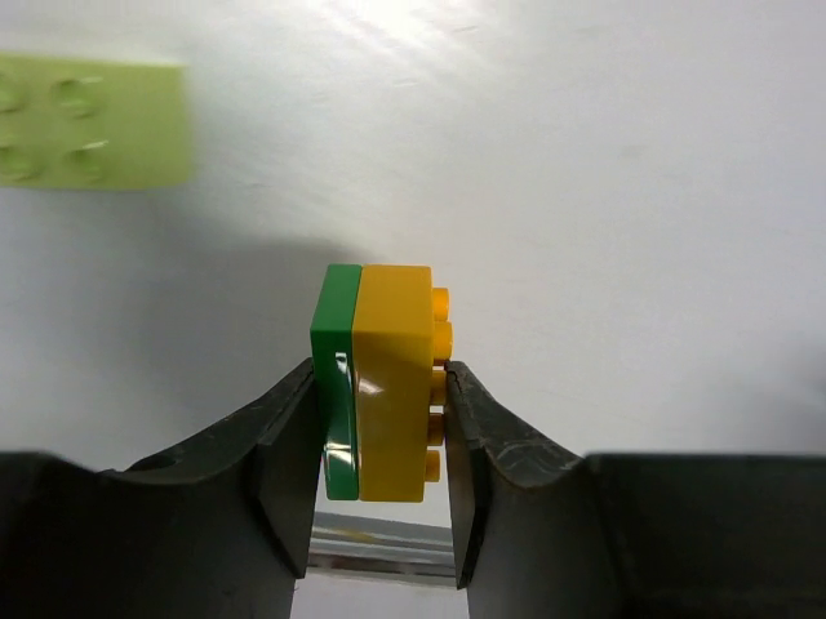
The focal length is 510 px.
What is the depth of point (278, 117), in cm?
15.7
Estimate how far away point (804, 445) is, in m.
0.340
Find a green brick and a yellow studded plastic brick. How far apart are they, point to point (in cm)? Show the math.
Green brick: pixel (331, 338), depth: about 11.8 cm
Yellow studded plastic brick: pixel (400, 338), depth: about 11.7 cm
Gap in the image plane: about 1.6 cm
Depth gap = 11.8 - 11.7 = 0.1 cm
Straight-line distance = sqrt(gap in the image plane^2 + depth gap^2) = sqrt(1.6^2 + 0.1^2) = 1.6 cm
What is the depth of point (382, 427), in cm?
13.2
